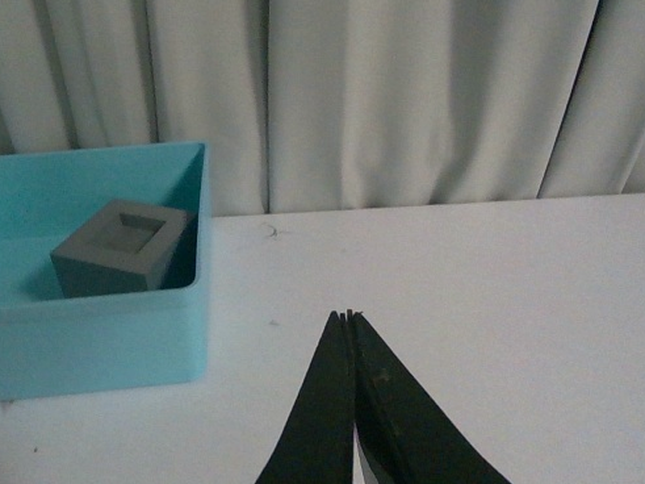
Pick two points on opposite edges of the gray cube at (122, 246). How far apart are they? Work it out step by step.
Real size ≈ 10.4 cm
Edge pixels: (52, 252), (182, 241)
Size in pixels = √((182 - 52)² + (252 - 241)²) = 130 px
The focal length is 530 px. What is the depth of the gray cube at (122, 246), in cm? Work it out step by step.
Distance = focal length · real size / size in pixels = 530 · 10.4 / 130 = 42.4 cm
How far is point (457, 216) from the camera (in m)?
0.605
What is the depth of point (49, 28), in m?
0.495
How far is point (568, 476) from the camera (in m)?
0.344
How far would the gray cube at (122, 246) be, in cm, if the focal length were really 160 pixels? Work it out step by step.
Distance = focal length · real size / size in pixels = 160 · 10.4 / 130 = 12.8 cm
